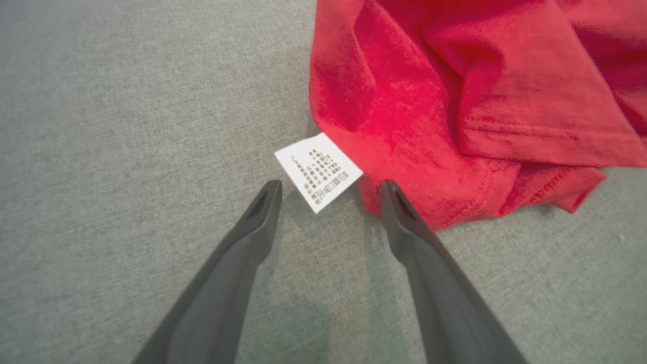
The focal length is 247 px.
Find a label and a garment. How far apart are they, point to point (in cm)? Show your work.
Label: pixel (318, 171), depth ≈ 9.7 cm
Garment: pixel (455, 101), depth ≈ 12.4 cm
Gap in the image plane ≈ 7.8 cm
Depth gap = 12.4 - 9.7 = 2.7 cm
Straight-line distance = √(gap in the image plane² + depth gap²) = √(7.8² + 2.7²) = 8.3 cm
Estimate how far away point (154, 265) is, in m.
0.105
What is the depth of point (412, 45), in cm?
11.7
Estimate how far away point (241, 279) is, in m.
0.068
